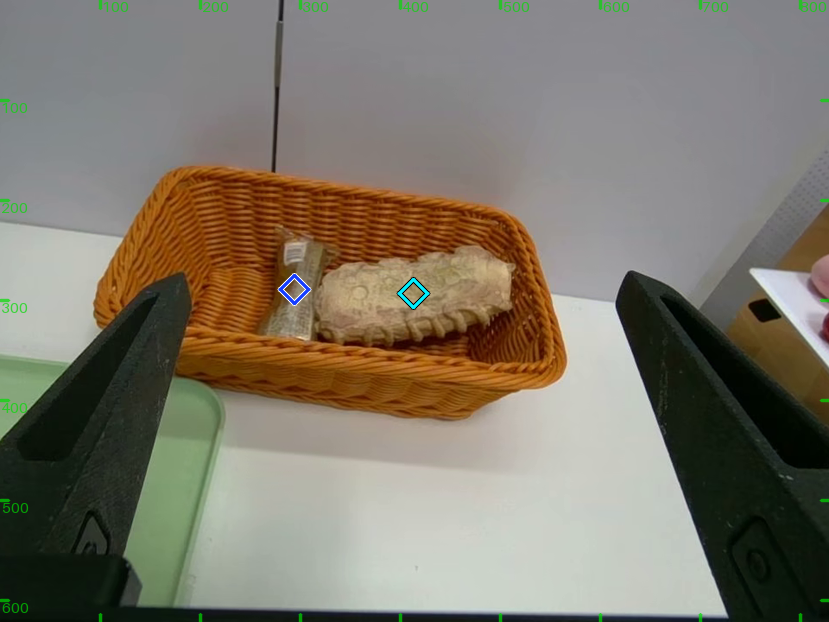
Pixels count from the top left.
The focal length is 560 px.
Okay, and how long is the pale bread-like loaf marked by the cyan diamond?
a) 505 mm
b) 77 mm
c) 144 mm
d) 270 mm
c
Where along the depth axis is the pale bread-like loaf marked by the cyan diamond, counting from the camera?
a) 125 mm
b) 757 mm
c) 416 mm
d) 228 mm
c
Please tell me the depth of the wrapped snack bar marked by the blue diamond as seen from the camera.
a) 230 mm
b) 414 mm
b
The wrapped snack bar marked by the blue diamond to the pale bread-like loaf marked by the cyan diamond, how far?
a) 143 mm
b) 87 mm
b
